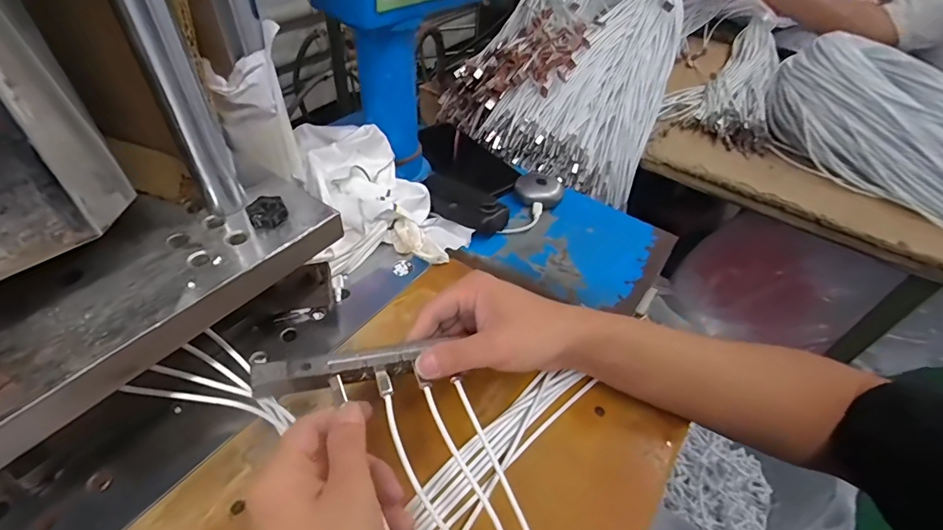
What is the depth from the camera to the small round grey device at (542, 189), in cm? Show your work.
Opposite edges: (514, 191), (564, 191)
Physical size parallel to the image plane ≈ 5.9 cm
Apparent size = 564 - 514 = 50 px
Focal length ≈ 440 px
Depth = focal length · physical size / apparent size = 440 · 5.9 / 50 = 51.9 cm
